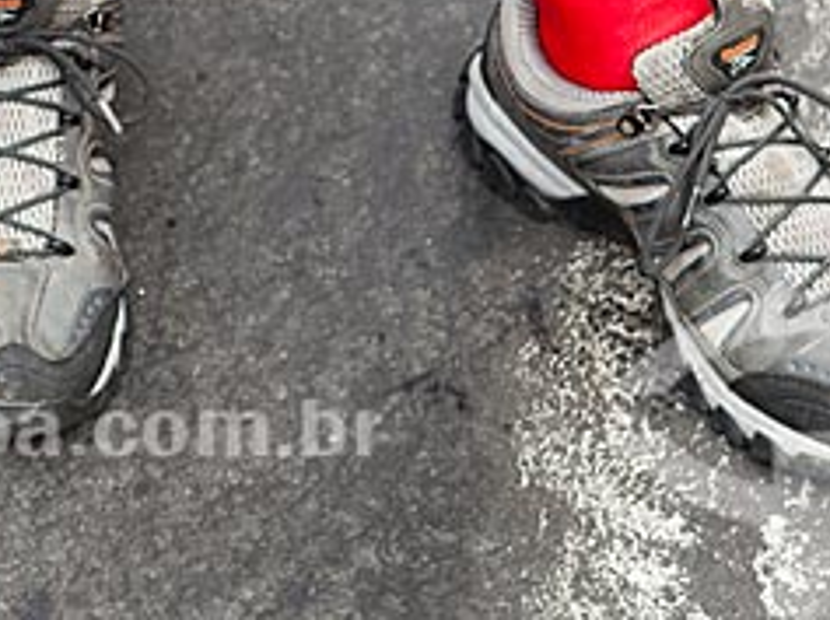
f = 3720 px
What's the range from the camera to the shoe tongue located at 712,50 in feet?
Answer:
4.9 feet
